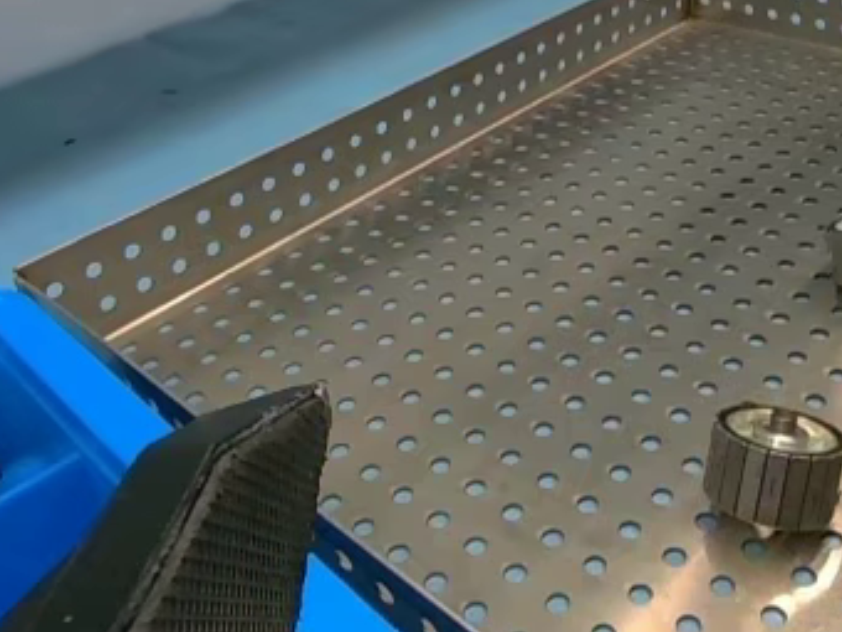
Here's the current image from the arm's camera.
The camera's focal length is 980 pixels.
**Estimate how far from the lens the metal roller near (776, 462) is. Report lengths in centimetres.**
25.7

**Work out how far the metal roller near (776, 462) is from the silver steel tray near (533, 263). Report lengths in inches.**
5.7

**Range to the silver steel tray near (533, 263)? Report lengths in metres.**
0.376

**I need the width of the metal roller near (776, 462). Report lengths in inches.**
1.4

